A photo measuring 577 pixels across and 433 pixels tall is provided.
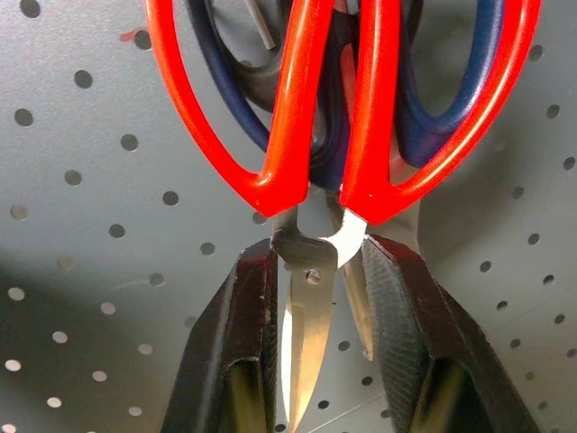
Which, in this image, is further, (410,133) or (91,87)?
(91,87)

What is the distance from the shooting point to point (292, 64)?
0.224 ft

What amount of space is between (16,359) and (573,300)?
0.951 feet

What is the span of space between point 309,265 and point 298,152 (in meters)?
0.04

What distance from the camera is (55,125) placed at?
0.14 m

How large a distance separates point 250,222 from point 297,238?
2.28 inches

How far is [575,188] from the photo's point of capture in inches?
6.76

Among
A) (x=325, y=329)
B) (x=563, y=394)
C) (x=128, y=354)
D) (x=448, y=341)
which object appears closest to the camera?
(x=448, y=341)

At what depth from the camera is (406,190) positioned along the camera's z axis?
0.282 ft

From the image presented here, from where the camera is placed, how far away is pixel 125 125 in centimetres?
13.9

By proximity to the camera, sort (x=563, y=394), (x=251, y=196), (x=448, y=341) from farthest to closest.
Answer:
1. (x=563, y=394)
2. (x=251, y=196)
3. (x=448, y=341)

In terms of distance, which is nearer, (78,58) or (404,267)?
(404,267)

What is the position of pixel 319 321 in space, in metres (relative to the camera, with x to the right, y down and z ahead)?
(0.010, 0.032, 0.111)

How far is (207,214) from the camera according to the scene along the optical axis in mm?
152

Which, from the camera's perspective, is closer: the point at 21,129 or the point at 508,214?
the point at 21,129

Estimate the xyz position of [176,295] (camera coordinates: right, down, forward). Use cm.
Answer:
(-5.1, 3.6, 16.3)

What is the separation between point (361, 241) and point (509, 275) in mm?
131

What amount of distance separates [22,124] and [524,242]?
9.14 inches

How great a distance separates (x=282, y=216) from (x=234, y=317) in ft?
0.11

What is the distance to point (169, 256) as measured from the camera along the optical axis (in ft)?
0.52

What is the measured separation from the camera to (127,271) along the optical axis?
6.23 inches

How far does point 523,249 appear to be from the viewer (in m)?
0.18

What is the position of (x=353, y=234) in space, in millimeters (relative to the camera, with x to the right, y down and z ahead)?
(18, 5, 98)
